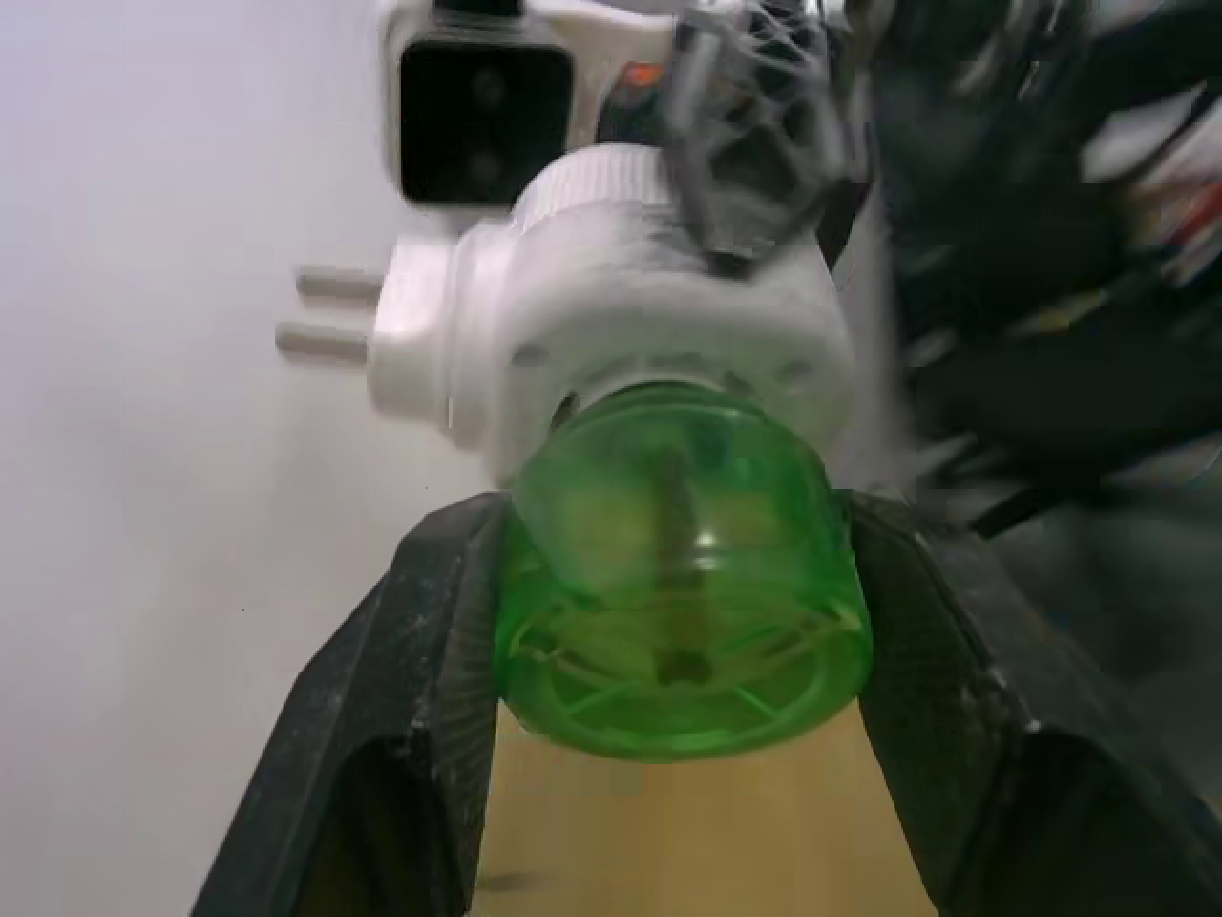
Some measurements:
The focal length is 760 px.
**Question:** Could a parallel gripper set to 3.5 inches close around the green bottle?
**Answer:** Yes

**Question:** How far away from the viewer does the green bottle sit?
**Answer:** About 3 inches

